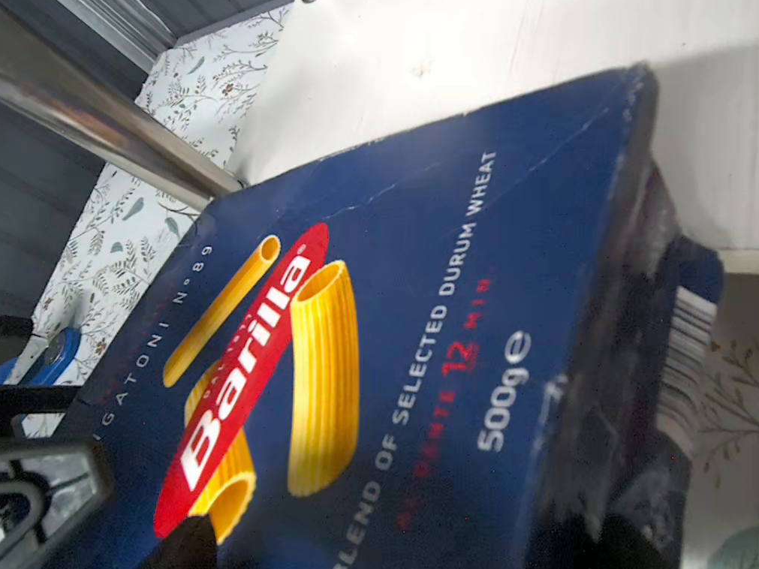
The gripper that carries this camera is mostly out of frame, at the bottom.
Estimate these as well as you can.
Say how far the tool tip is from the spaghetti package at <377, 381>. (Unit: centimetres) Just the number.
2.8

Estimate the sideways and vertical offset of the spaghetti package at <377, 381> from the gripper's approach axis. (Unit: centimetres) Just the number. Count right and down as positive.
[-0.4, -2.4]

